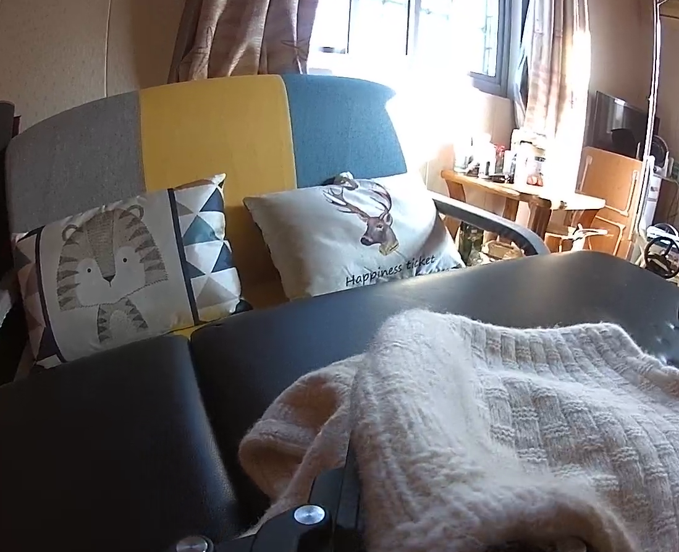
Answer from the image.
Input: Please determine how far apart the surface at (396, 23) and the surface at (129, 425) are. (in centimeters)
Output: 160.0
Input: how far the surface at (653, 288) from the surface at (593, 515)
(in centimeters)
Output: 73.0
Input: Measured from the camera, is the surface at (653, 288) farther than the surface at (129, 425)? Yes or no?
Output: yes
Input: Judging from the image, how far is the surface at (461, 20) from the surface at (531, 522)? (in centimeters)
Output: 192.3
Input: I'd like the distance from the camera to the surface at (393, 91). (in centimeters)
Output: 108.6
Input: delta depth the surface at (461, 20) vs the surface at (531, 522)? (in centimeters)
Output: 136.3
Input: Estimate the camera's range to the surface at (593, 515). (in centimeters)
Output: 5.4
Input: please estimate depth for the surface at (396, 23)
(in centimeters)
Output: 129.9
